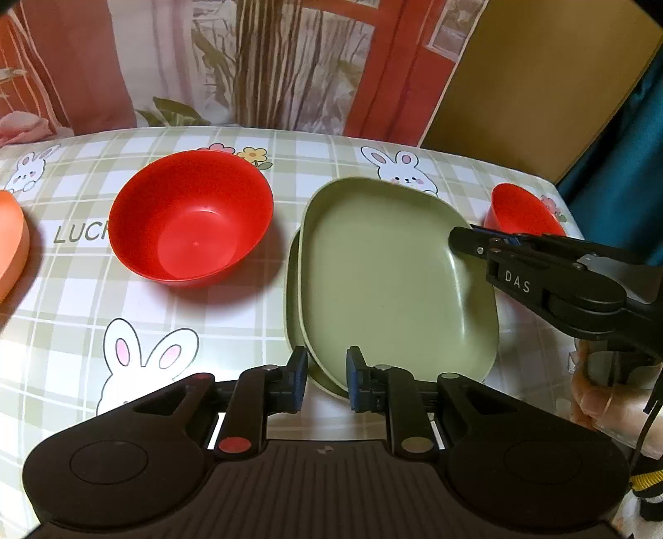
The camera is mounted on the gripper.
depth from camera for the surface at <98, 91>
Answer:
24.6cm
depth from camera for the surface at <123, 373>
Answer:
16.5cm
depth from camera for the surface at <445, 359>
Answer:
18.1cm
depth from camera for the surface at <184, 410>
Answer:
6.8cm
depth from camera for the surface at <250, 272>
Answer:
21.9cm
depth from camera for the surface at <277, 234>
Answer:
23.9cm
How far does the camera sit from the surface at <168, 169>?
Answer:
19.9cm
